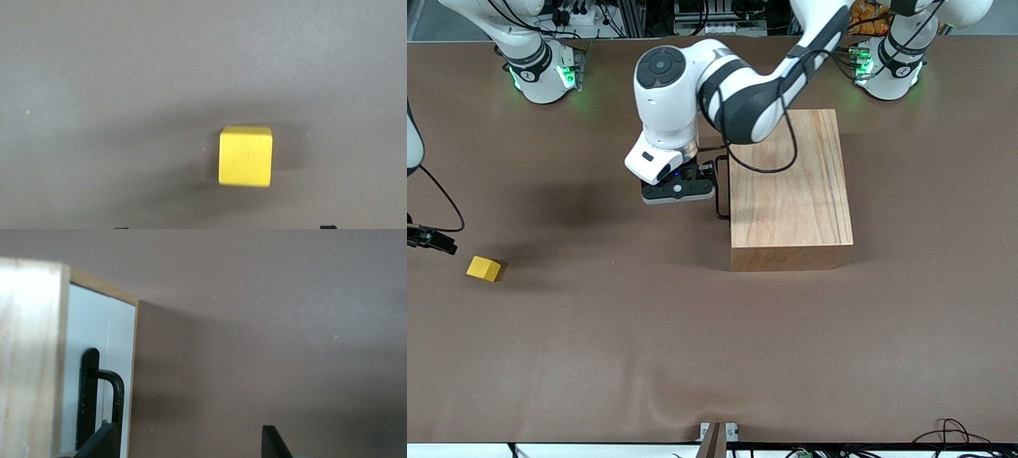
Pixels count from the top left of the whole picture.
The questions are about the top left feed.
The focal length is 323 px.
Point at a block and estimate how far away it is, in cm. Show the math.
Location: (246, 157)
Edge pixels: (218, 156), (272, 156)
Size in the image = 272 - 218 = 54 px
Real size ≈ 5.3 cm
Distance = focal length * real size / size in the image = 323 * 5.3 / 54 = 31.7 cm
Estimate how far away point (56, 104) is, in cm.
35.5
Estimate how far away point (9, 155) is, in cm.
36.3
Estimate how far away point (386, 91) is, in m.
0.342
